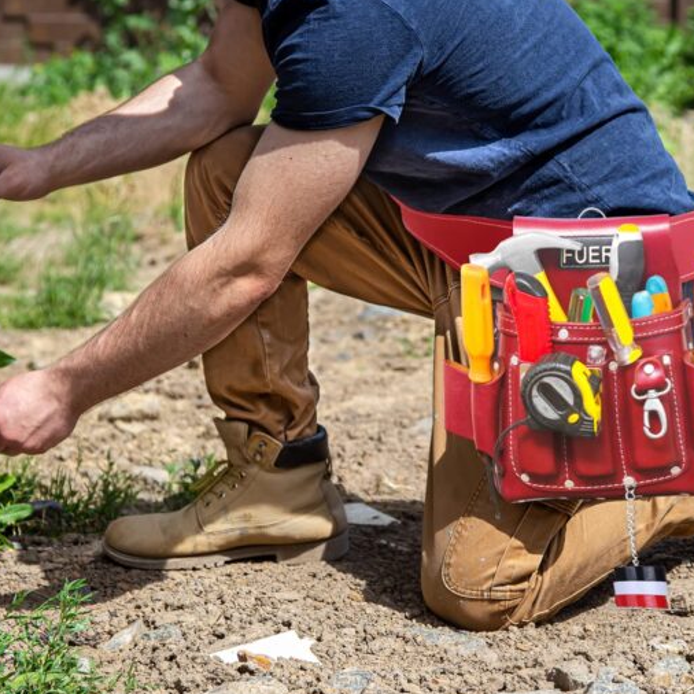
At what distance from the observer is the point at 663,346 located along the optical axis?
2597 mm

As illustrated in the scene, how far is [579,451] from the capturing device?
8.63ft

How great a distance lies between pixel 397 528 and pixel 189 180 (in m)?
0.94

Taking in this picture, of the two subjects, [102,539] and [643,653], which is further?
[102,539]

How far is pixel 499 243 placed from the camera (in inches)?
105

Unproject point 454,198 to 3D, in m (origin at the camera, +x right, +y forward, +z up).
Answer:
(0.21, 2.76, 0.29)

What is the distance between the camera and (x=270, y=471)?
3.05 metres

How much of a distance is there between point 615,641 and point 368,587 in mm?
549

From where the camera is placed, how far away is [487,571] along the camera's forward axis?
2710 mm

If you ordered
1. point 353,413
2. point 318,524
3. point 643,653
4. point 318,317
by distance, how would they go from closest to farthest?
point 643,653 < point 318,524 < point 353,413 < point 318,317

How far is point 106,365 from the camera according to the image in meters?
2.59

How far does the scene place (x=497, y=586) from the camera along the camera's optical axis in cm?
272

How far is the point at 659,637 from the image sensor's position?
102 inches

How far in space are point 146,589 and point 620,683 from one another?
1020mm

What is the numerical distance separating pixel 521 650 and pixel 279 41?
1211mm

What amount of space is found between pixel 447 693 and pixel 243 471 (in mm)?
817

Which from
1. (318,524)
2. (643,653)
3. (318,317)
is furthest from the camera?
(318,317)

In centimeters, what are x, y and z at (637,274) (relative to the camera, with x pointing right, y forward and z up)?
(53, 260, 13)

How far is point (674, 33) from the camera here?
326 inches

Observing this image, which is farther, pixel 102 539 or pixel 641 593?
pixel 102 539

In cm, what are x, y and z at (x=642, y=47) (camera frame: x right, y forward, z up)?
(167, 800, 169)

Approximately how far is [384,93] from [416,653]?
3.35 ft

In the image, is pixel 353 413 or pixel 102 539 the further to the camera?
pixel 353 413
